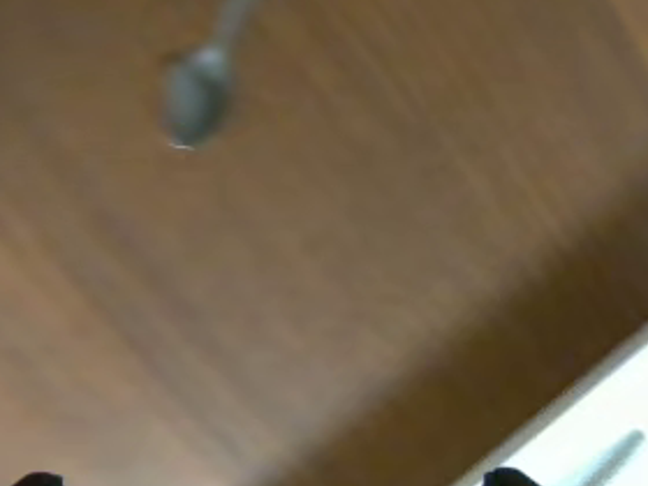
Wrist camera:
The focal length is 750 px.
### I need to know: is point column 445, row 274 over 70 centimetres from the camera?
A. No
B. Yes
A

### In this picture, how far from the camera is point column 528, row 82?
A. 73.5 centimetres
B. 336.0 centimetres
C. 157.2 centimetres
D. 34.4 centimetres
D

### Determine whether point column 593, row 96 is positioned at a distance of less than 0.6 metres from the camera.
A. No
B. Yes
B

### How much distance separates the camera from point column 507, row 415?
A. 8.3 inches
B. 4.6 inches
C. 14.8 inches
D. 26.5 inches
C

